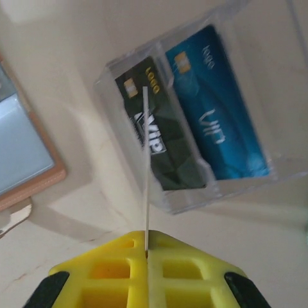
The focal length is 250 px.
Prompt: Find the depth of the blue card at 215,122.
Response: 146 millimeters, roughly.

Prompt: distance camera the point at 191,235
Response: 212 millimeters.

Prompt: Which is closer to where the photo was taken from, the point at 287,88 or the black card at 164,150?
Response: The black card at 164,150 is closest.

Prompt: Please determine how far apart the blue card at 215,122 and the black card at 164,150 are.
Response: Roughly 36 millimeters in a straight line.

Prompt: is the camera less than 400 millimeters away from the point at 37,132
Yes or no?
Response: Yes

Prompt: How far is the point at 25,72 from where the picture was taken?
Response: It's about 189 millimeters away.

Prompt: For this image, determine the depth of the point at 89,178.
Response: 203 millimeters or so.

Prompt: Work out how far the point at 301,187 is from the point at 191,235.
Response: approx 97 millimeters

